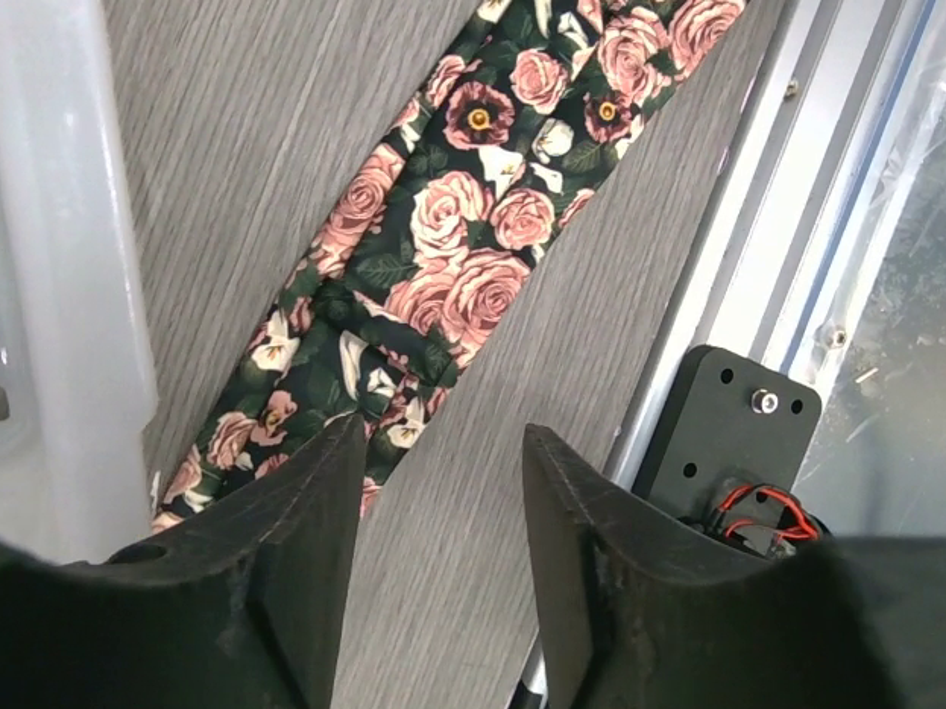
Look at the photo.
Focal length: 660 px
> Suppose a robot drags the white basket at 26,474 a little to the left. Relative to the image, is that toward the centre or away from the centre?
away from the centre
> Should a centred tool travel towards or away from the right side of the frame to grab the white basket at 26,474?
away from
